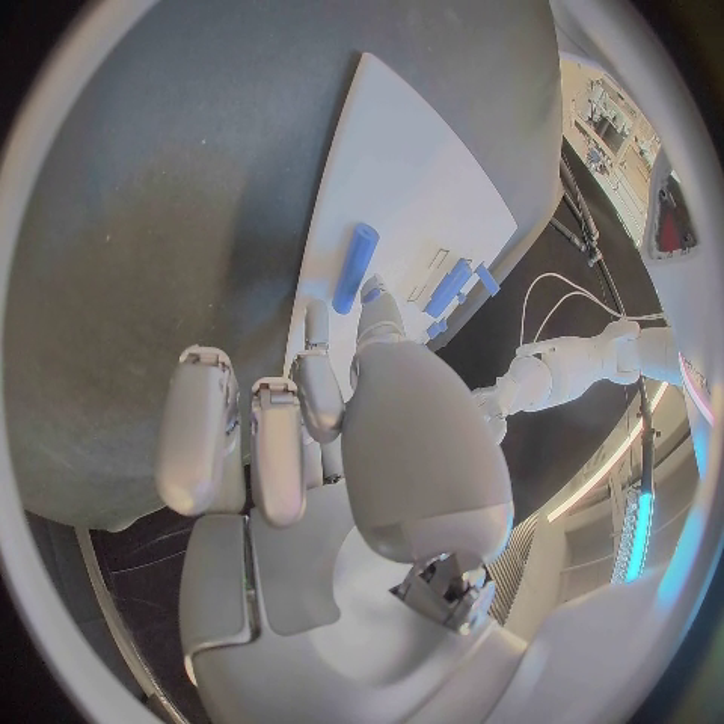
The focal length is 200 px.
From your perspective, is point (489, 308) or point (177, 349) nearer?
point (177, 349)

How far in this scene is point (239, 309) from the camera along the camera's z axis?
0.10 m

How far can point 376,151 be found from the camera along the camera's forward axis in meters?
0.07

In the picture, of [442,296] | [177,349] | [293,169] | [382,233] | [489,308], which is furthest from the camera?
[489,308]

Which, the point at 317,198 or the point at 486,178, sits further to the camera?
the point at 486,178

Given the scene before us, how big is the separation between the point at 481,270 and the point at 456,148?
0.21 meters

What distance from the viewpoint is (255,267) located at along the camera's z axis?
3.62 inches

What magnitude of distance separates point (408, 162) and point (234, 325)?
0.405ft

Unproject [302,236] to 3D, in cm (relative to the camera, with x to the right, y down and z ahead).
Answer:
(-2.7, -5.2, 9.6)

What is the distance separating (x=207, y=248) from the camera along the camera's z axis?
0.07 m

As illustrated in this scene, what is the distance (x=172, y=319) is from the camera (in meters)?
0.08

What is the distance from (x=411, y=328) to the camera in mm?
299

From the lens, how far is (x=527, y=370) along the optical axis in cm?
31.1

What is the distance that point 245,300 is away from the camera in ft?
0.34

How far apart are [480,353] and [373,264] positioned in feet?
2.74

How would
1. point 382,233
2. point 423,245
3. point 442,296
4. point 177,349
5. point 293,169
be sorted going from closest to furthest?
1. point 293,169
2. point 177,349
3. point 382,233
4. point 423,245
5. point 442,296

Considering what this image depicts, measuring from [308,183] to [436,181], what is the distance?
87mm

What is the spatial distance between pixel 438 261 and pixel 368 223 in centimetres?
9.0

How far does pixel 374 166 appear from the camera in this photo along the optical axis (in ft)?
0.27

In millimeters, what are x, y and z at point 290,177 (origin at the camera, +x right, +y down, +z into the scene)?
(-27, -62, 69)

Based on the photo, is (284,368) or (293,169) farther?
(284,368)

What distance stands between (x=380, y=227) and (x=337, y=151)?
5.4 cm

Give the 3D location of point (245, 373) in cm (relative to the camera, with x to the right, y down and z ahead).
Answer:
(-8.7, 0.8, 14.9)
